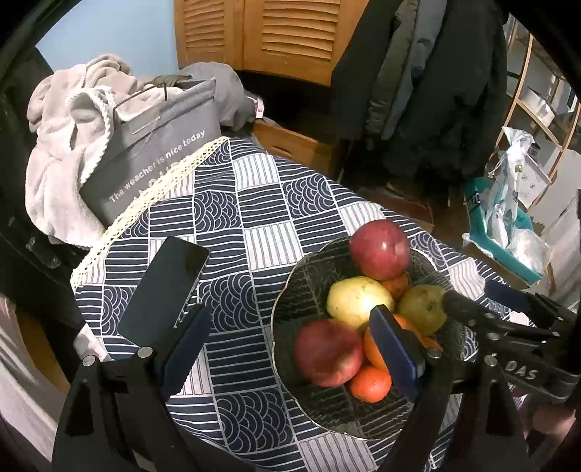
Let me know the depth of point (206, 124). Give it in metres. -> about 0.388 metres
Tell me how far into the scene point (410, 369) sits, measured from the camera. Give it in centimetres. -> about 6.6 centimetres
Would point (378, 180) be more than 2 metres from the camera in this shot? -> no
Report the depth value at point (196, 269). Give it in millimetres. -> about 274 millimetres
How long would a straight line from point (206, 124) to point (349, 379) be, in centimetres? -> about 48.9 centimetres
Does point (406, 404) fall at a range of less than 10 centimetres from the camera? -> no
